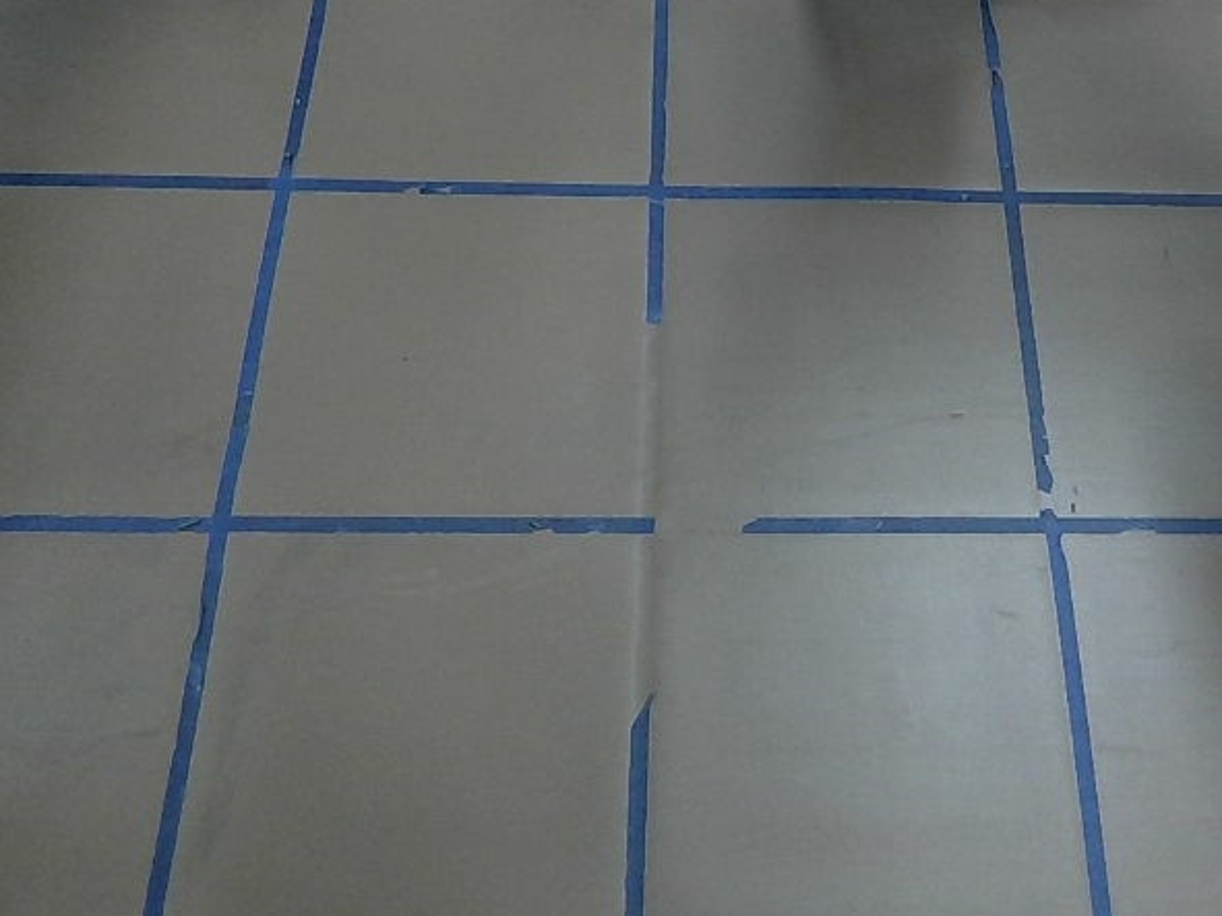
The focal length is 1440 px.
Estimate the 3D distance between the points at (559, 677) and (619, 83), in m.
0.423
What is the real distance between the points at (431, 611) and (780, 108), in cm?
41.8
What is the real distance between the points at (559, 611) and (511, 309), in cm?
20.1
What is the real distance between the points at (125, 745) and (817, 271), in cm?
48.9
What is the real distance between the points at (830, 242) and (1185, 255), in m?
0.237
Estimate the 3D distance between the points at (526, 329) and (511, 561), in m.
0.153
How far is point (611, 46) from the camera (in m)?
1.029
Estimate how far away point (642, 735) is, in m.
0.795
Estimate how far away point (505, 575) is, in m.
0.834
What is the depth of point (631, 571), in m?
0.836
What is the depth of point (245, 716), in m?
0.791
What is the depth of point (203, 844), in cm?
75.2
